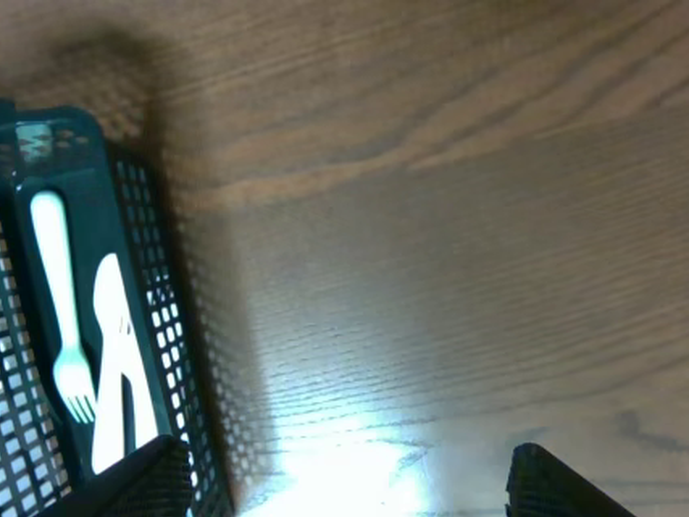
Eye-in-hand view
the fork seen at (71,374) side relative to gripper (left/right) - Left
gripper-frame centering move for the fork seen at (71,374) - Left 184 millimetres, down 125 millimetres
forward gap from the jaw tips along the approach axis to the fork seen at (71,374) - 220 millimetres
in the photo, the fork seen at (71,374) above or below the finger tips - Above
